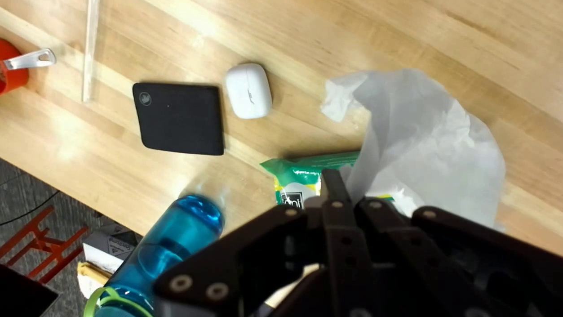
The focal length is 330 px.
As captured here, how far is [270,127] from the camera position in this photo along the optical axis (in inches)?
16.43

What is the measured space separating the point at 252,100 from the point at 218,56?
0.070m

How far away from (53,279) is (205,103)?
3.351 metres

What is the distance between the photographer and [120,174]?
20.79 inches

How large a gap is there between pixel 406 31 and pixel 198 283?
1.054 ft

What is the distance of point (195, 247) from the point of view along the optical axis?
44.9 cm

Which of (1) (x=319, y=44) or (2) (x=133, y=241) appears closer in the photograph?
(1) (x=319, y=44)

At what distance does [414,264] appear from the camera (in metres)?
0.090

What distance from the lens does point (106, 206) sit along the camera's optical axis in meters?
0.581

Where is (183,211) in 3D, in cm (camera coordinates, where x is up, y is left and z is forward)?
(-7.6, 14.0, 47.4)

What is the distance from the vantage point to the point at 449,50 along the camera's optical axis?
0.325 metres

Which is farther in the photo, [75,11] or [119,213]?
[119,213]

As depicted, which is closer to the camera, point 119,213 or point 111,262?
point 119,213

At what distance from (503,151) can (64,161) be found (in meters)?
0.632

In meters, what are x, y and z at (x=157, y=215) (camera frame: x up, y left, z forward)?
(-0.097, 0.211, 0.559)

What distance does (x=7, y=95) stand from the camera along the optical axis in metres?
0.501

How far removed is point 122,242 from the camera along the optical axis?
1648mm
